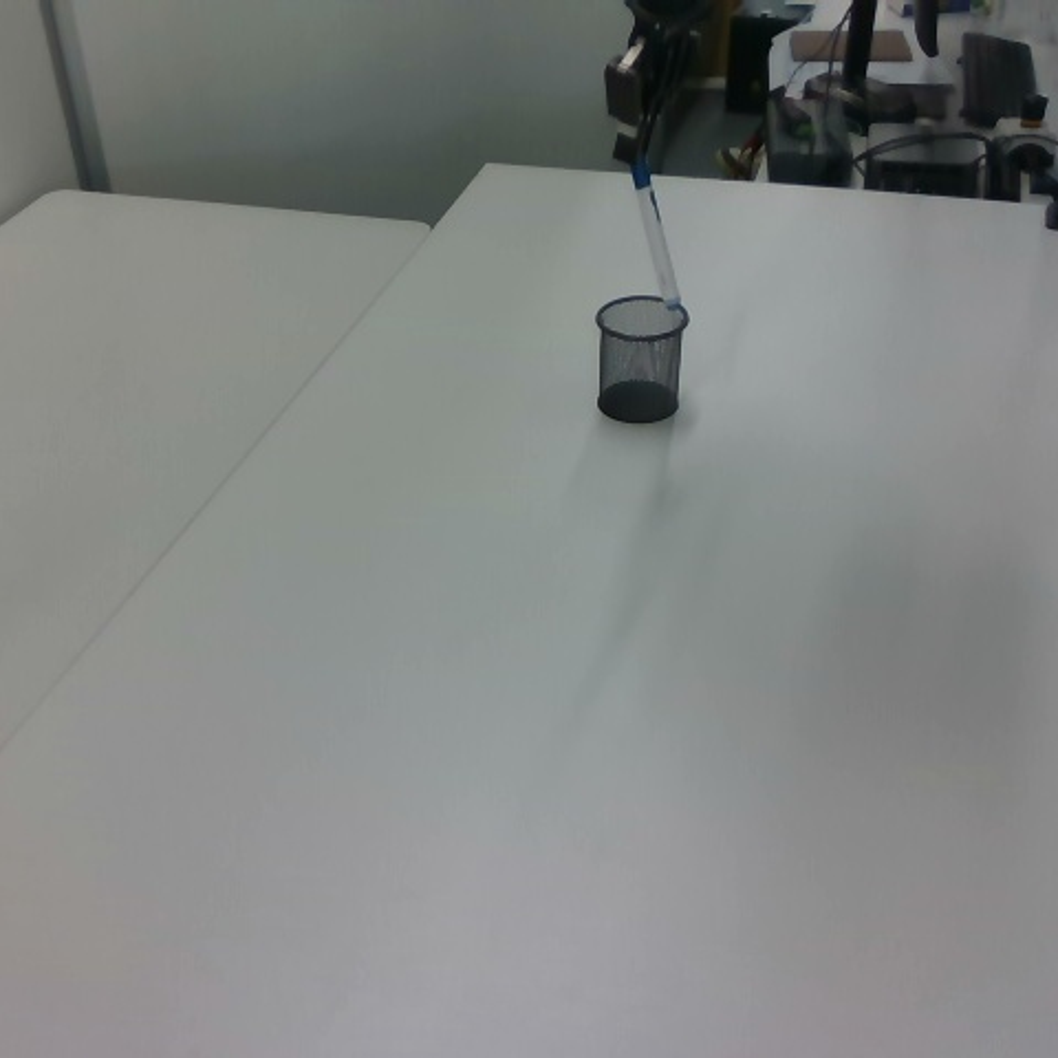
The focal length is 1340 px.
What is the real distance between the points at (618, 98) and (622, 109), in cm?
2.0
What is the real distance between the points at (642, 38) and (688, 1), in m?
0.045
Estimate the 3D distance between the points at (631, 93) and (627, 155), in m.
0.077
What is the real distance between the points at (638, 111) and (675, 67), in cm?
5.3
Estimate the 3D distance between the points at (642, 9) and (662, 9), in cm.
1.7
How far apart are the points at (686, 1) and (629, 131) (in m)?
0.121
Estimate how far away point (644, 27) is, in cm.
106.7
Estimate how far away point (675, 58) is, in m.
1.113
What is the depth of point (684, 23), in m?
1.059
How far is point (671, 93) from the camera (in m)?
1.153
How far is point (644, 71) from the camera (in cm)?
109.4
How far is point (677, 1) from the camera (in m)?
1.047
